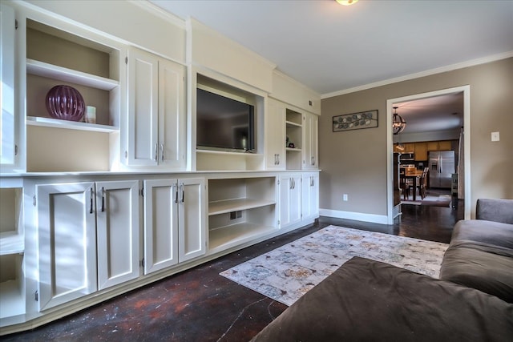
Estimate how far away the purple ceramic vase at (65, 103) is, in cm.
171.0
